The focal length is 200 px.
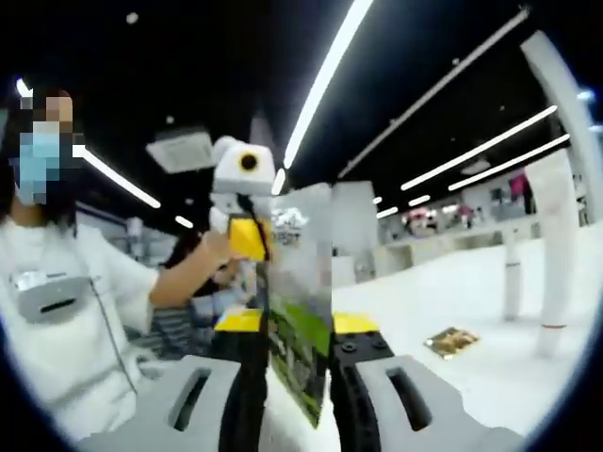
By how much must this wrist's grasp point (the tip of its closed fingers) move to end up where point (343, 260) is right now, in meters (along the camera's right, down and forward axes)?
(0.474, 0.341, 2.065)

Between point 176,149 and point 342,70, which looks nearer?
point 342,70

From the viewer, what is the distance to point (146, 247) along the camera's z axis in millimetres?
3865

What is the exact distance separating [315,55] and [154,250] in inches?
198.90

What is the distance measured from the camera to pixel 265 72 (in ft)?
5.619

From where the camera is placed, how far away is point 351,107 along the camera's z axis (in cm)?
251.1

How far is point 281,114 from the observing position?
2420mm

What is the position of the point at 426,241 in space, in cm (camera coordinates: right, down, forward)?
(191.0, 24.9, 259.8)

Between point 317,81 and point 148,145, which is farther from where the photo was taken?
point 148,145

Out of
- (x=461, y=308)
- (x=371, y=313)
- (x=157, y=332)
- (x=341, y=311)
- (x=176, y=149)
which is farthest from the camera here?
(x=176, y=149)

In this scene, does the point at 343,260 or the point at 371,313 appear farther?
the point at 343,260

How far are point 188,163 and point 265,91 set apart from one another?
166.7cm

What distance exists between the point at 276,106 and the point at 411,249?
114.76 inches

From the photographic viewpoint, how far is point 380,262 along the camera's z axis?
11.320 feet

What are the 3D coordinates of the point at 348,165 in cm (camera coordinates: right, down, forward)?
(103.3, -129.3, 410.5)

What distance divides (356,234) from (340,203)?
786mm

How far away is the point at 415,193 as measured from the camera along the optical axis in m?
4.434

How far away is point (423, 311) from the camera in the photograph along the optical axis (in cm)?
30.1

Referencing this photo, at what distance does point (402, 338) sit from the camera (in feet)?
0.757

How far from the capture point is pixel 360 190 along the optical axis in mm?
4425

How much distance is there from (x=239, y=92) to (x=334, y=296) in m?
2.372

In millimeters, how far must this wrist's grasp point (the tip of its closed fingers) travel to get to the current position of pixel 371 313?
312

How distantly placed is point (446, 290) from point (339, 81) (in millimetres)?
2576

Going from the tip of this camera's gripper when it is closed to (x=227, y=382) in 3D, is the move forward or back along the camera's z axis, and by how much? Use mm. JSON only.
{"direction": "back", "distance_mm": 80}

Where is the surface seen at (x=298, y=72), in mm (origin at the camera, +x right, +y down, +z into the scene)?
(-22, -1711, 1758)

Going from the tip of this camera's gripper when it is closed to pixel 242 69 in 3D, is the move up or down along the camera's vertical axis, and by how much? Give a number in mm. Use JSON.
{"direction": "up", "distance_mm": 1727}

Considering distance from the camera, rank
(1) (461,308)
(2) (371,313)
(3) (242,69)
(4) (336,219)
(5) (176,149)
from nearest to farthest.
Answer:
1. (1) (461,308)
2. (2) (371,313)
3. (3) (242,69)
4. (5) (176,149)
5. (4) (336,219)
